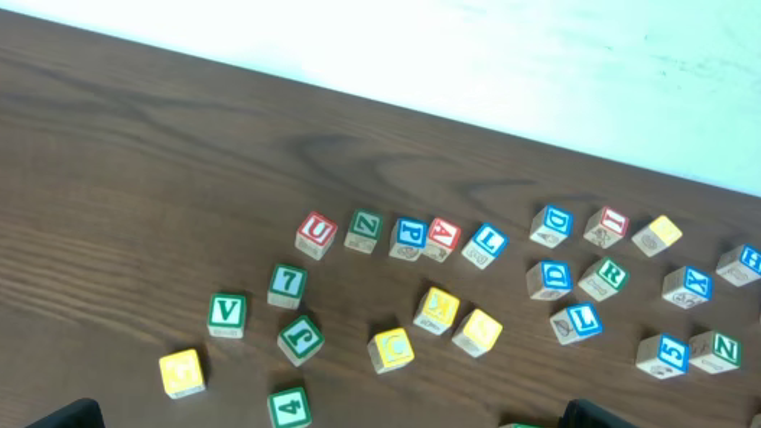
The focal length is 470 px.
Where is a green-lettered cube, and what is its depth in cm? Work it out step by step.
Position in the image: (288, 404)
Opposite edges: (271, 416), (308, 405)
Size in pixels = sqrt((308 - 271)^2 + (416 - 405)^2) = 39 px
True size: about 3.2 cm
Depth = focal length * true size / size in pixels = 470 * 3.2 / 39 = 38.6 cm
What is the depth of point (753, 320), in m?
0.520
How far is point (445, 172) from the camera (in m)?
0.549
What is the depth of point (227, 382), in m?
0.416
